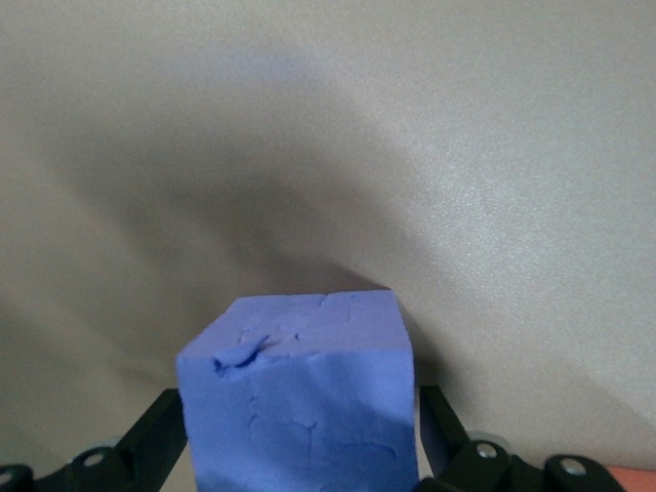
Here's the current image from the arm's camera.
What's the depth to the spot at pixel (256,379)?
~10.0 centimeters
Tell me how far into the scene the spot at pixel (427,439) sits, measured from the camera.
~13.6 centimeters
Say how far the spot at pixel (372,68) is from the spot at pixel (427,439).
~13.1 centimeters
